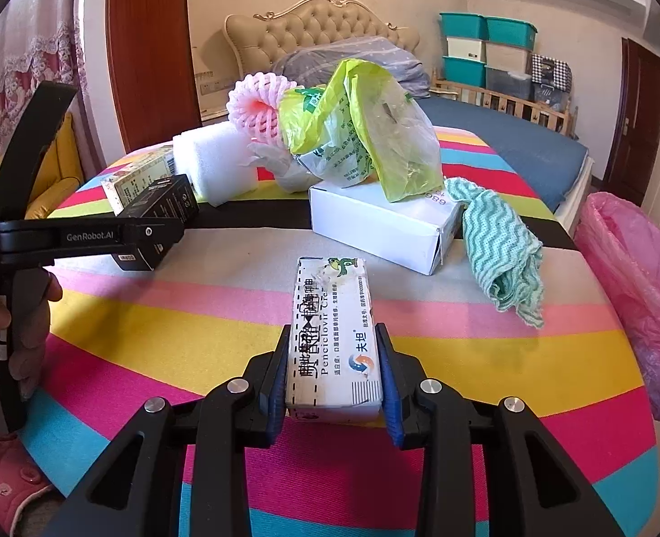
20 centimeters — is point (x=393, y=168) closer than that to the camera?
yes
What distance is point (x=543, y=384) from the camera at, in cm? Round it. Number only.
10
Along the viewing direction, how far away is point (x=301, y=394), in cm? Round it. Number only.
9
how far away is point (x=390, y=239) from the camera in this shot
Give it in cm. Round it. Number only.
16
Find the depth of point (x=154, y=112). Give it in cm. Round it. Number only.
64
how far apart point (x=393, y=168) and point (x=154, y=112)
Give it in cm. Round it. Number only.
88
